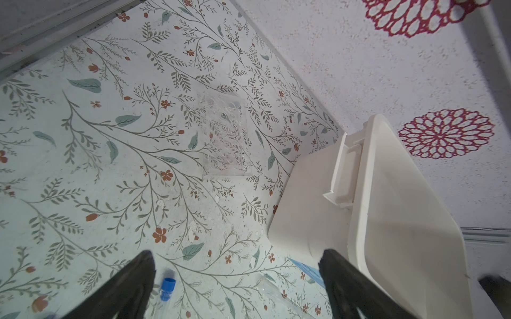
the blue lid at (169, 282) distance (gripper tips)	18.2 centimeters
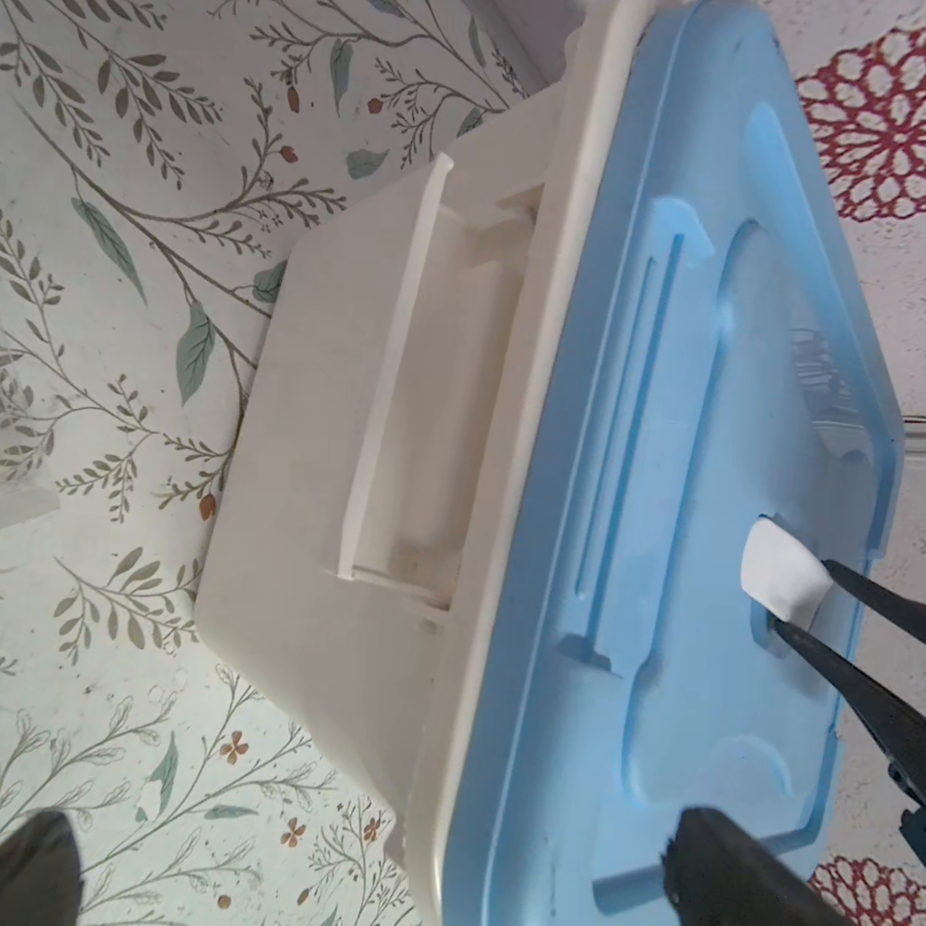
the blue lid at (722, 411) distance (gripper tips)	15.7 centimeters
